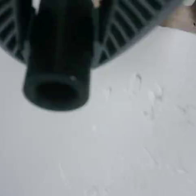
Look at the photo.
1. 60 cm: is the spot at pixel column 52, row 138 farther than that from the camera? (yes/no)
No
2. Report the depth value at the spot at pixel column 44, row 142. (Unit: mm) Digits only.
261
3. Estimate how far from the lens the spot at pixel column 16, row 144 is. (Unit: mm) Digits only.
260
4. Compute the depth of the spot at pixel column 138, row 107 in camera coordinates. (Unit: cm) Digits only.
25.4
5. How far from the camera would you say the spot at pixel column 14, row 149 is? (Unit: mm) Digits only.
261
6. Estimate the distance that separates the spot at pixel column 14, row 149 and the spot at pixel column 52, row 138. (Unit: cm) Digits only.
5.4
